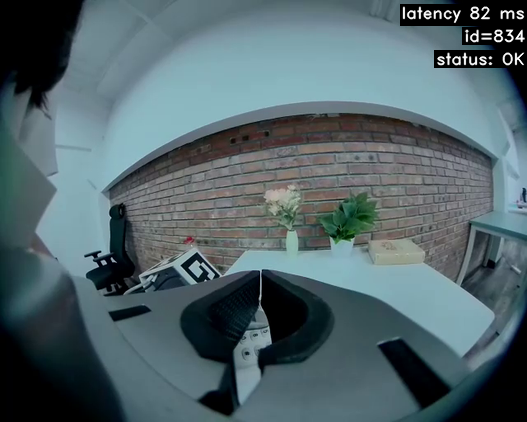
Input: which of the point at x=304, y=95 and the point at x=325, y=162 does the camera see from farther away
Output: the point at x=325, y=162
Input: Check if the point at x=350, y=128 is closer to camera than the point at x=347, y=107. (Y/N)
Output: N
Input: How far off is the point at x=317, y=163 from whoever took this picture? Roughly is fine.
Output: 0.58 meters
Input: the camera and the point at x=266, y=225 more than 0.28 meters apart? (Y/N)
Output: Y
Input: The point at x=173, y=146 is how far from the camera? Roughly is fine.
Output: 0.67 meters
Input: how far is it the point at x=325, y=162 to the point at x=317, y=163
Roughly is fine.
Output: 0.04 meters
